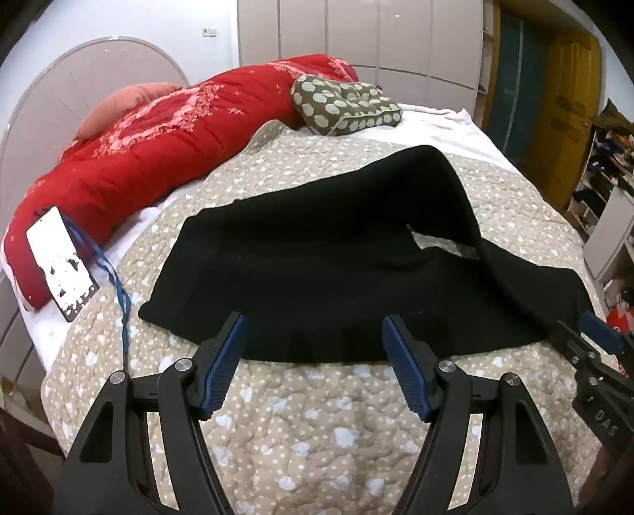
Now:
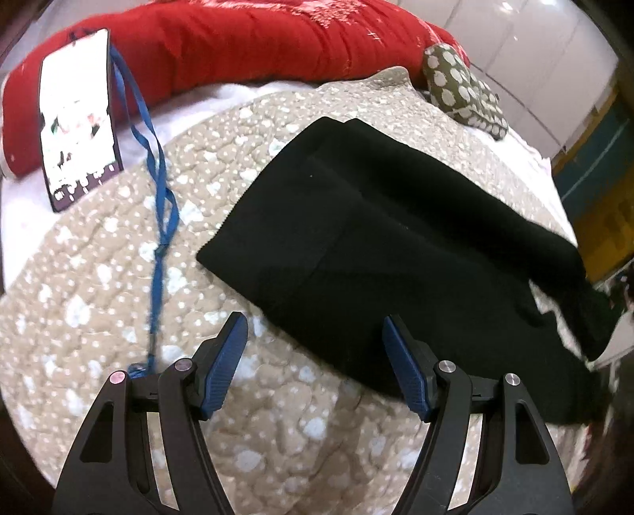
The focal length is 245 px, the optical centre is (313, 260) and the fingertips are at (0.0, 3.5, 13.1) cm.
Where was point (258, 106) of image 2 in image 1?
[160, 220]
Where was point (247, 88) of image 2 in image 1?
[155, 207]
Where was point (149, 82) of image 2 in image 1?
[95, 229]
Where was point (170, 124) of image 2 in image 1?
[118, 251]
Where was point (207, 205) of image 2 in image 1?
[143, 291]
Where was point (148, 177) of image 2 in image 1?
[113, 287]
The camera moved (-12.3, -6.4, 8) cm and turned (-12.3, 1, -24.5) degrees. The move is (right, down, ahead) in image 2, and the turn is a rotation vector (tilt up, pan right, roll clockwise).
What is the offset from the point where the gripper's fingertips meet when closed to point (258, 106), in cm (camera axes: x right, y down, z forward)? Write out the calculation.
In image 1: (160, 220)
Lens distortion: too large to triangulate
Depth ≈ 20.2 cm
Right of the camera ≈ -5.4 cm
Down from the camera ≈ -15.0 cm
From the fingertips = (right, down, depth) − fingertips = (-5.4, -15.0, 20.2) − (0.0, 3.5, 13.1) = (-5.4, -18.5, 7.1) cm
Is that point where the fingertips would close? no
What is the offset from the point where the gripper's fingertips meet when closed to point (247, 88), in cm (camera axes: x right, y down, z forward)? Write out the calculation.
In image 1: (155, 207)
Lens distortion: too large to triangulate
Depth ≈ 22.4 cm
Right of the camera ≈ -7.6 cm
Down from the camera ≈ -19.8 cm
From the fingertips = (right, down, depth) − fingertips = (-7.6, -19.8, 22.4) − (0.0, 3.5, 13.1) = (-7.6, -23.3, 9.3) cm
Is that point where the fingertips would close? no
